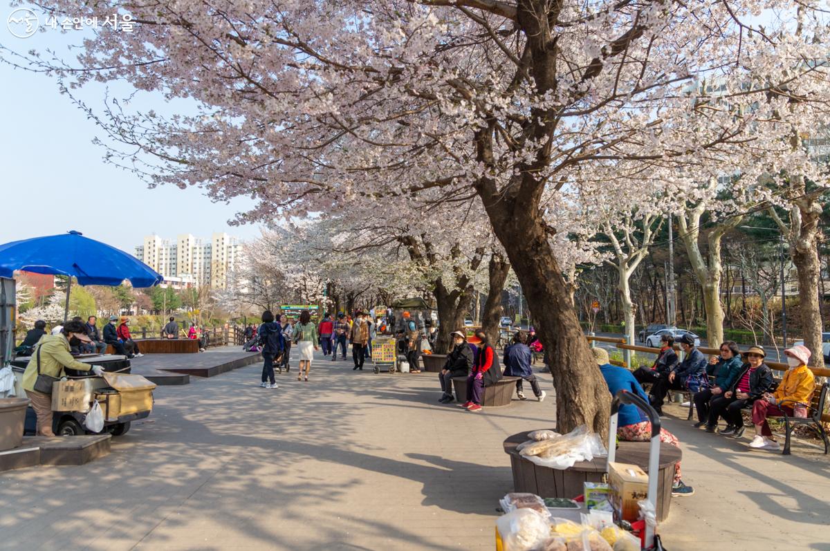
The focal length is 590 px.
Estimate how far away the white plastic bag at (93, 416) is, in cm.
719.5
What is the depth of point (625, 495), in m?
3.736
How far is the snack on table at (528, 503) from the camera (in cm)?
379.0
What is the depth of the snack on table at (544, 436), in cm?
543.4
